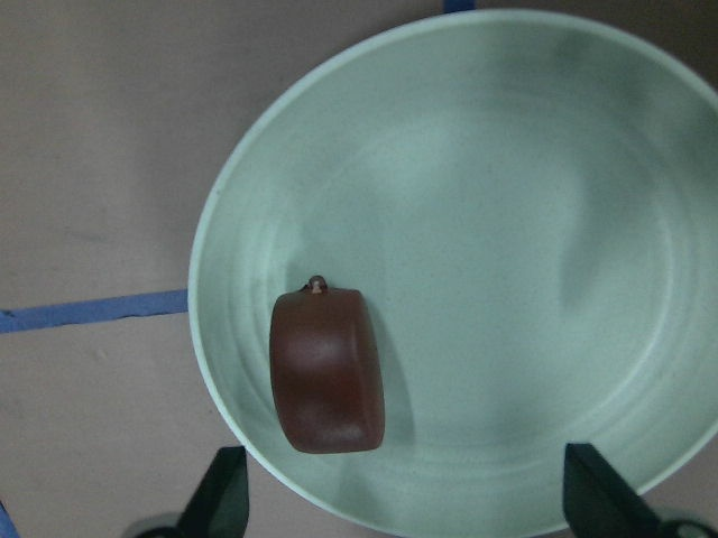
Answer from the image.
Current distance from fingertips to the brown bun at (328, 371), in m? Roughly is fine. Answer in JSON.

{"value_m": 0.04}

